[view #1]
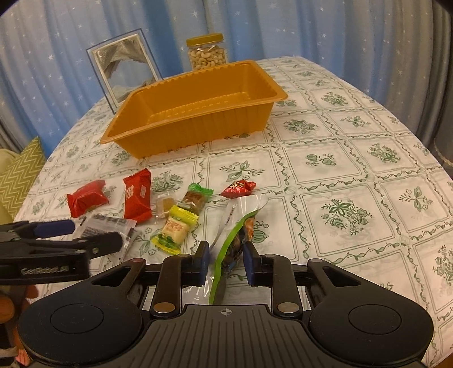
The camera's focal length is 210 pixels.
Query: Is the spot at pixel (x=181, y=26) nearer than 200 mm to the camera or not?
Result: no
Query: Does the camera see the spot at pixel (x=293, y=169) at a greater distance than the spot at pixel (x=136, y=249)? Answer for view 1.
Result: yes
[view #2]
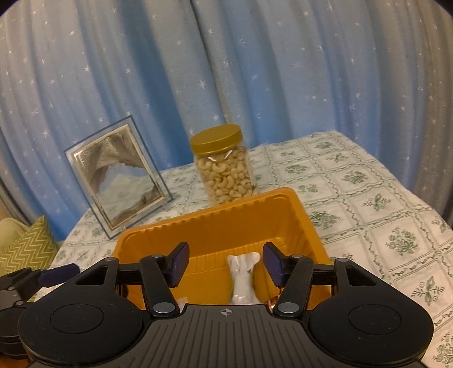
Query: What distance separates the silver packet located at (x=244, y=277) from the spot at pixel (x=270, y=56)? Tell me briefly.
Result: Looks like 594 mm.
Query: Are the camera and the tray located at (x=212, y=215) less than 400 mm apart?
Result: yes
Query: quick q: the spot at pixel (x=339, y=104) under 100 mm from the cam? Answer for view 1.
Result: no
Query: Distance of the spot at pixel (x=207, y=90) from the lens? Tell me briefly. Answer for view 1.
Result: Around 403 mm.
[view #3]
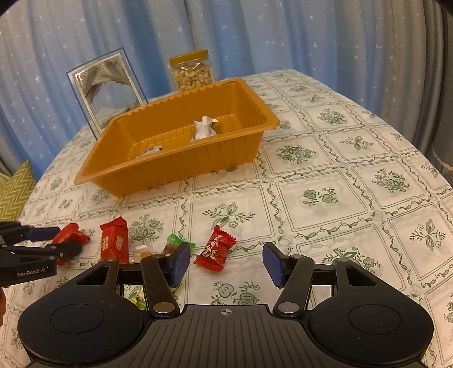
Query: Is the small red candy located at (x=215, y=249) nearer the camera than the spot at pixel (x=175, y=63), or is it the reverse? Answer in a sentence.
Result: The small red candy located at (x=215, y=249) is closer to the camera.
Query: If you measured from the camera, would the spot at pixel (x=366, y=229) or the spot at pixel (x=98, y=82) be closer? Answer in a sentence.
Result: The closer one is the spot at pixel (x=366, y=229).
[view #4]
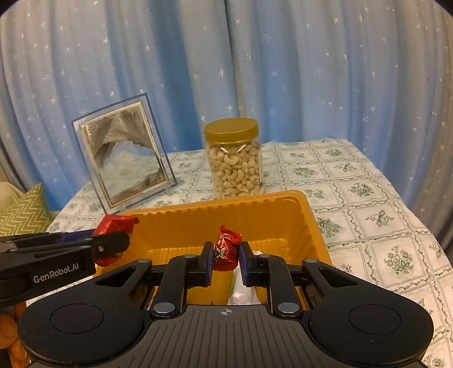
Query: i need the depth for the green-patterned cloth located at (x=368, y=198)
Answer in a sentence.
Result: It's about 330 mm away.
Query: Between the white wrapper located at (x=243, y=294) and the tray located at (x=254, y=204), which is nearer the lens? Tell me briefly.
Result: Looks like the white wrapper.
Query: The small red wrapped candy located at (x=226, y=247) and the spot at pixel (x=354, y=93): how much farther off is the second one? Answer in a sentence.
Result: It's 405 mm farther away.
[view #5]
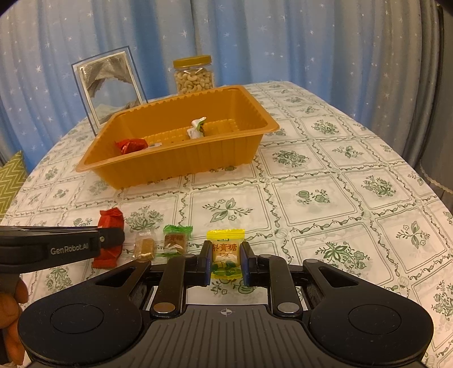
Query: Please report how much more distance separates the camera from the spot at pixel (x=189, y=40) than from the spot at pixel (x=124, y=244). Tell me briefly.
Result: Approximately 379 mm.
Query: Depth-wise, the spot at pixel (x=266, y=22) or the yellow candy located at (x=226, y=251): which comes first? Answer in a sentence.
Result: The yellow candy located at (x=226, y=251) is closer to the camera.
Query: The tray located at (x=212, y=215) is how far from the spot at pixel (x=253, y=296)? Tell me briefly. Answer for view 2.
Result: Best guess: 122 mm.
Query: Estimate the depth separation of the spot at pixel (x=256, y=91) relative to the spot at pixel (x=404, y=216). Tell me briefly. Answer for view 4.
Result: Looks like 288 mm.
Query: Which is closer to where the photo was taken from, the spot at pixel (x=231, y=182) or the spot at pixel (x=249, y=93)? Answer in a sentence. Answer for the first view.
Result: The spot at pixel (x=231, y=182) sits closer.
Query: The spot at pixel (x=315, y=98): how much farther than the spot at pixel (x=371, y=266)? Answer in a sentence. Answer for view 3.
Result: Depth difference is 247 mm.
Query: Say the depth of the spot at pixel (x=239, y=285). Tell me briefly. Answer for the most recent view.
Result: 163 mm.
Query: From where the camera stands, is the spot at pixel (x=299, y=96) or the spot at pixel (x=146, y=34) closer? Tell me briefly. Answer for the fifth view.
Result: Looks like the spot at pixel (x=299, y=96).
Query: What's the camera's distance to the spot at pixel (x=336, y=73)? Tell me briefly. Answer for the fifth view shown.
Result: Looks like 716 mm.
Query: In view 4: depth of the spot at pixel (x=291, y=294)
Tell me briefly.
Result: Maybe 63 mm.
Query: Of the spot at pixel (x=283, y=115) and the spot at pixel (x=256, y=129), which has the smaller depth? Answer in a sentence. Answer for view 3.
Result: It looks like the spot at pixel (x=256, y=129) is nearer.
